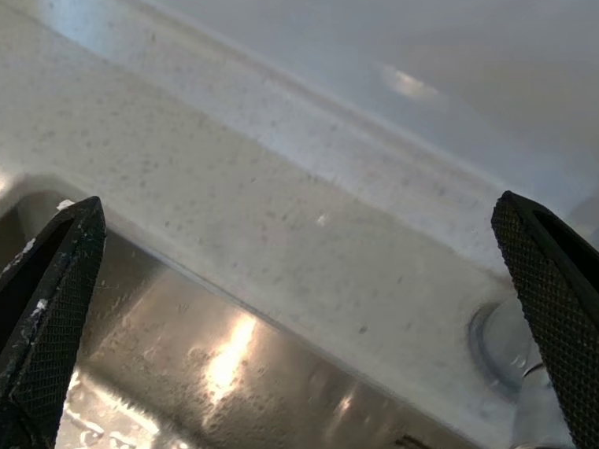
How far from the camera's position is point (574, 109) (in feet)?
0.781

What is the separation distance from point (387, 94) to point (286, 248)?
0.094 meters

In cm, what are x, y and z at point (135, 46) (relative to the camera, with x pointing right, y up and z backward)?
(-9.7, 10.5, -29.5)

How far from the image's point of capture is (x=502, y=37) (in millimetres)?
233

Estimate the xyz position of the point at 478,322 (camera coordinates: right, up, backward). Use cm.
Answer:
(9.0, -5.0, -26.8)

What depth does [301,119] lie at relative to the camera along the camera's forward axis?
0.929 feet

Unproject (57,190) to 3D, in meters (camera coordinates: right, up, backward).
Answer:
(-0.123, 0.017, -0.251)

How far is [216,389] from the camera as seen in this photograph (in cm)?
31.6

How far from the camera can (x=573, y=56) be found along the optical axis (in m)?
0.228

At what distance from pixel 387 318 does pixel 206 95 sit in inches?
6.36

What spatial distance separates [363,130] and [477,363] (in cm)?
13.1

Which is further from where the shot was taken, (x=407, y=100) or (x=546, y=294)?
(x=407, y=100)

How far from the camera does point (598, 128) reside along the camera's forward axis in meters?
0.239

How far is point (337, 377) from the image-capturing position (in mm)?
251

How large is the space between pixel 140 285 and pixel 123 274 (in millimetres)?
11

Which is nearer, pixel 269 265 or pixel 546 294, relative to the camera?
pixel 546 294

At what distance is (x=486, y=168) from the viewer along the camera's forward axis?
26.8cm

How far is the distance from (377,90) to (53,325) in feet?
0.710

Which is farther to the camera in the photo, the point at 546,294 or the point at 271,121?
the point at 271,121

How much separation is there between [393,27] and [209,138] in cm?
11.6

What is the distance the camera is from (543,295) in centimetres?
10.4
